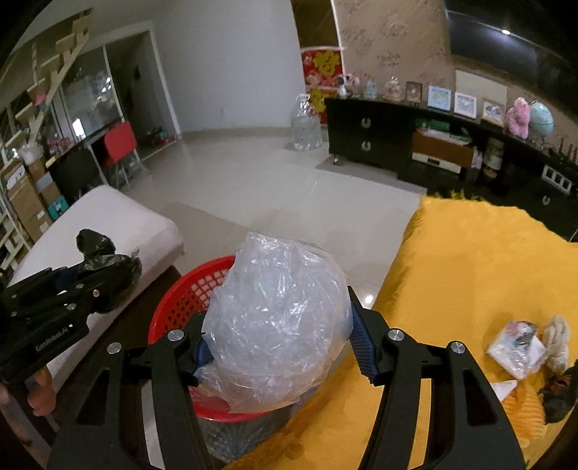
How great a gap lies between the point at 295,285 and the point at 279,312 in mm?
13

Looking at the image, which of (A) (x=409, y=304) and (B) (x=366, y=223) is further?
(B) (x=366, y=223)

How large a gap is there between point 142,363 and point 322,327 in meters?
0.070

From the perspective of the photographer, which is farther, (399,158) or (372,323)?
(399,158)

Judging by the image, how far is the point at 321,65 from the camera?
1.257 meters

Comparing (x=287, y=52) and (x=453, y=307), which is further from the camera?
(x=287, y=52)

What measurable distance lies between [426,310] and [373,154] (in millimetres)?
1111

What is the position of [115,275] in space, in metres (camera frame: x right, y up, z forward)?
(-0.124, -0.027, 0.124)

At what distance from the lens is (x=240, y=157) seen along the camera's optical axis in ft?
5.604

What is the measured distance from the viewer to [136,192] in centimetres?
172.7

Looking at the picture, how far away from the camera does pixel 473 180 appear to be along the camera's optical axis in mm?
902

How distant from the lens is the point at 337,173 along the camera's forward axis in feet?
4.092

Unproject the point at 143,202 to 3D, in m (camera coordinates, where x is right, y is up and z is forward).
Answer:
(-1.160, 0.285, 1.509)

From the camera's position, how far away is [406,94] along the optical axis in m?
0.848

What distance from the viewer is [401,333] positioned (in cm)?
7.3

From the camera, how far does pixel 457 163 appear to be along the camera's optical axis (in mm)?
867

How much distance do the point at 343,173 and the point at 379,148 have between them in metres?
0.266

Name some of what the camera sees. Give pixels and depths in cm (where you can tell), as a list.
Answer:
- clear bag (278, 318)
- yellow cloth (470, 260): 23.5 cm
